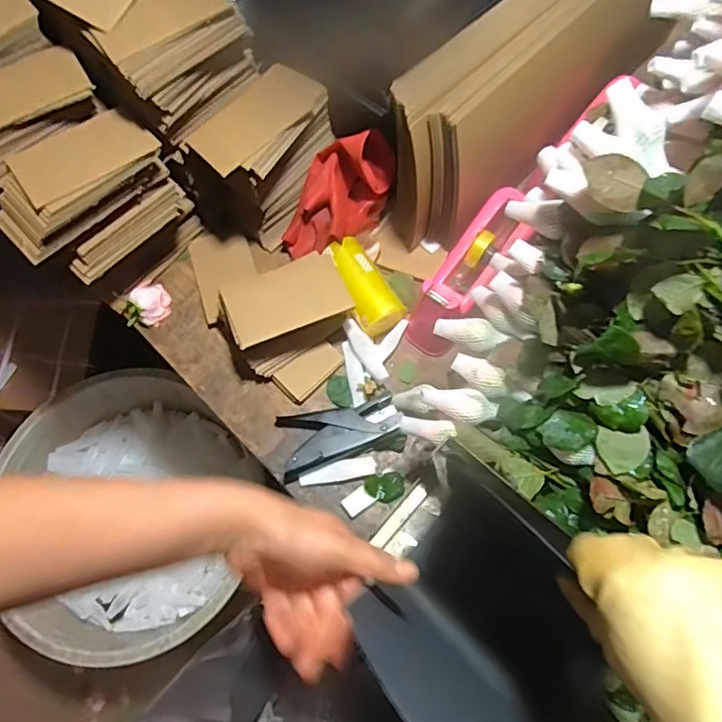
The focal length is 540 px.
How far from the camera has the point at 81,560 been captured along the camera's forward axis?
1.069 ft

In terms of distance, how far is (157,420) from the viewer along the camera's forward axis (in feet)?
4.061

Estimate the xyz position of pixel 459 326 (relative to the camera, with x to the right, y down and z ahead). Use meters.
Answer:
(0.098, -0.034, 0.543)

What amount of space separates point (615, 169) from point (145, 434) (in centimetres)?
112.7

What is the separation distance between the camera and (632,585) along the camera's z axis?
0.298m

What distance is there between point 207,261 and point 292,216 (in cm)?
13.1

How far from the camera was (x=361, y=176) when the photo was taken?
0.663 meters

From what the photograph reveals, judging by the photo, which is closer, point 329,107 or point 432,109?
point 432,109

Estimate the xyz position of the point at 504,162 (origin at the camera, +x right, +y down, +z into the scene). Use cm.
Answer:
(18.7, -25.7, 71.0)

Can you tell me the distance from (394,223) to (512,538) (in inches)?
16.43

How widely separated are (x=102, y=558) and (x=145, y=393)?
938 millimetres

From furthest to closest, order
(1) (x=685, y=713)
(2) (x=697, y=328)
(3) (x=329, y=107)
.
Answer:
(3) (x=329, y=107), (2) (x=697, y=328), (1) (x=685, y=713)

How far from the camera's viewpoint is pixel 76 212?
0.579 m

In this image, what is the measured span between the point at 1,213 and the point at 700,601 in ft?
2.341

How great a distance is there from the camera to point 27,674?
1321 millimetres

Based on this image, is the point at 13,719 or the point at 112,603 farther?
the point at 13,719

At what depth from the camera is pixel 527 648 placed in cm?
52.8

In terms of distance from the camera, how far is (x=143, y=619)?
1082 mm

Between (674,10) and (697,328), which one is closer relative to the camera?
(697,328)

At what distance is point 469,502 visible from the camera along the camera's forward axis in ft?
1.820

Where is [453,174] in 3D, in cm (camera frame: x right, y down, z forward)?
(10.6, -21.3, 62.4)

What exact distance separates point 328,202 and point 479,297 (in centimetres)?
25.0

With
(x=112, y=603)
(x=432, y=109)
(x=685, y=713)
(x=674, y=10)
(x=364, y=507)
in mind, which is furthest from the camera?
(x=112, y=603)
